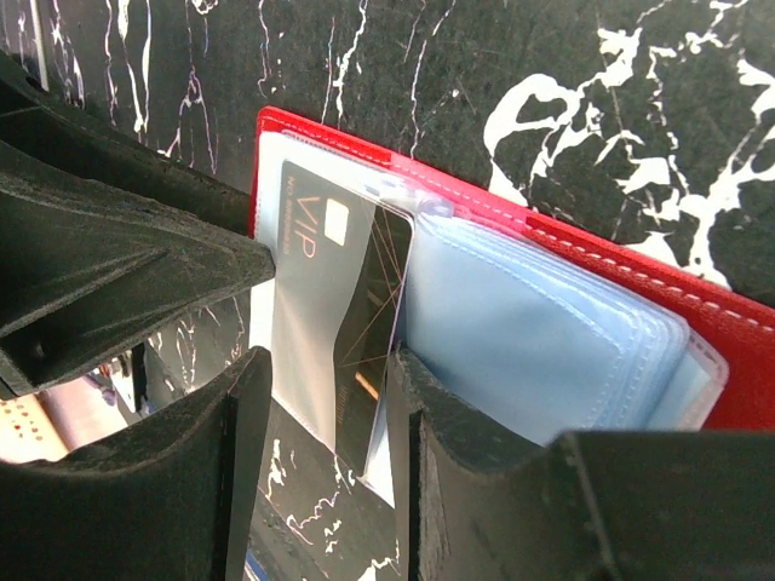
Input: Is the robot's tool lined up with the grey credit card at <343, 245>, allowing 4 centimetres of error? Yes or no?
Output: yes
Input: Would a 5 centimetres advance of the TCP along its approach vector fall short of the grey credit card at <343, 245>? Yes or no?
Output: no
